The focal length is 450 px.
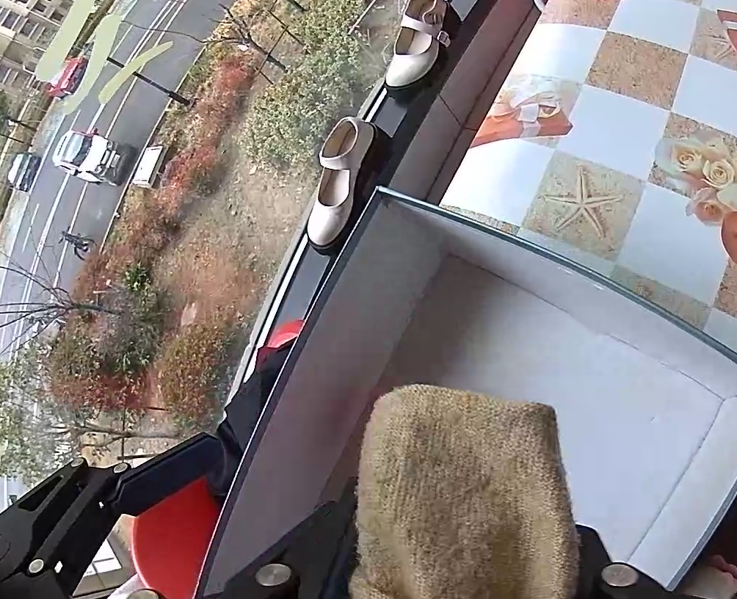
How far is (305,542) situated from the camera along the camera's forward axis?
0.087 metres

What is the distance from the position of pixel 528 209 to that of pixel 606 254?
0.195ft

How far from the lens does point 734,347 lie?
0.196 meters

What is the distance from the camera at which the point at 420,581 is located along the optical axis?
2.63 inches

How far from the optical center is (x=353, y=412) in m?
0.297

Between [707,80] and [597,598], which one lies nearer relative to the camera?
[597,598]

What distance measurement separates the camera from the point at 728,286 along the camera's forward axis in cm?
20.4

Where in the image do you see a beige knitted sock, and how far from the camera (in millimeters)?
[465, 532], 71 millimeters

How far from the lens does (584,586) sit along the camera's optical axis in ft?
0.212

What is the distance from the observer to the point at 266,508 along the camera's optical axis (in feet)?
0.840

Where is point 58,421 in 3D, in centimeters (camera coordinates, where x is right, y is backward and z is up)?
(-246.1, -283.3, -79.7)

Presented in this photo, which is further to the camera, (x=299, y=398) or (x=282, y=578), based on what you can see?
(x=299, y=398)

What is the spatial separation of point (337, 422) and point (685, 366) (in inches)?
8.32

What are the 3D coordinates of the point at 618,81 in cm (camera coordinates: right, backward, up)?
(16.9, -26.5, 16.7)

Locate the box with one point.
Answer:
(722, 400)

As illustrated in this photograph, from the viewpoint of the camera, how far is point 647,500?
0.199m

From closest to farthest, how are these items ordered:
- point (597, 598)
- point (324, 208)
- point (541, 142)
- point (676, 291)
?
point (597, 598) < point (676, 291) < point (541, 142) < point (324, 208)

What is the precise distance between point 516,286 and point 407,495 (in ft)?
0.707

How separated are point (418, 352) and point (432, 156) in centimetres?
73.0
